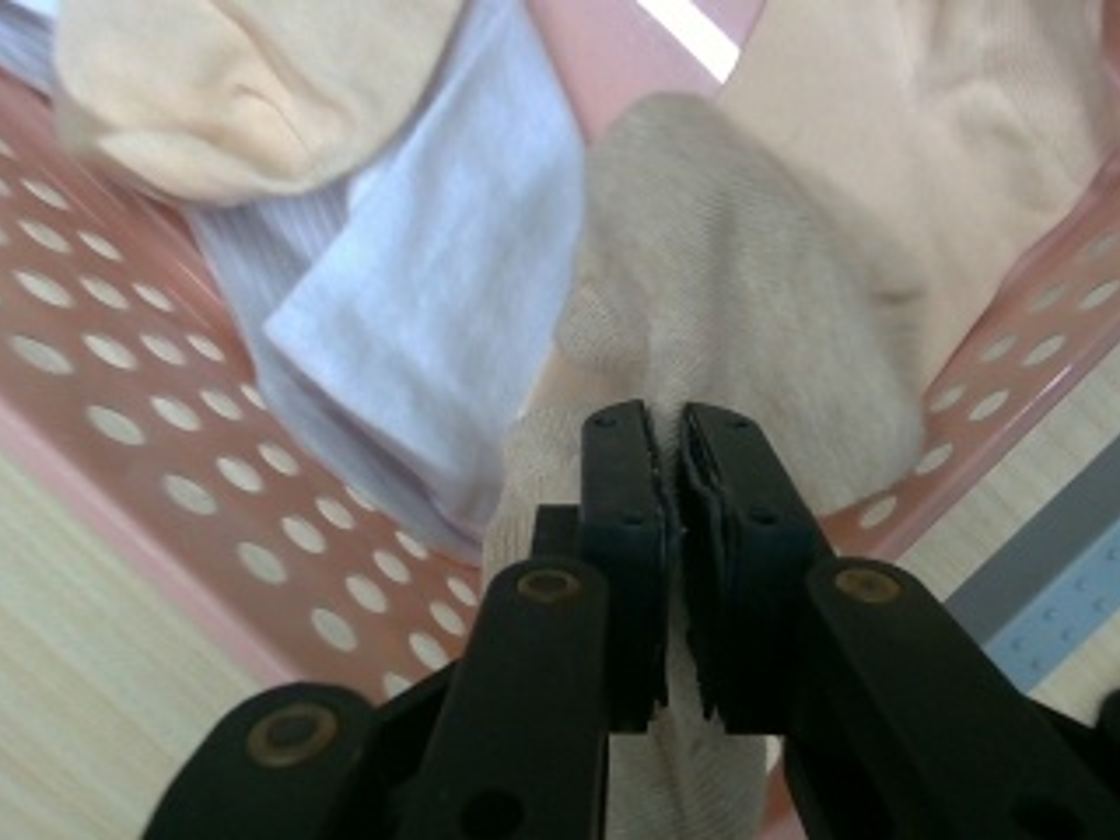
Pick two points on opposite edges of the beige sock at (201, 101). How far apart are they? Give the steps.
Actual size: about 7.5 cm
Opposite edges: (54, 101), (418, 101)
Size in pixels = 418 - 54 = 364 px
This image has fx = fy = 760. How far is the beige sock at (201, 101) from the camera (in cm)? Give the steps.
Distance = focal length * actual size / size in pixels = 760 * 7.5 / 364 = 15.7 cm
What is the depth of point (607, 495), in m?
0.09
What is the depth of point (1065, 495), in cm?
11.6
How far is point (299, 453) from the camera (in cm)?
15.5
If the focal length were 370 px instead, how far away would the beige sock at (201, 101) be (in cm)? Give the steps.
Distance = focal length * actual size / size in pixels = 370 * 7.5 / 364 = 7.6 cm
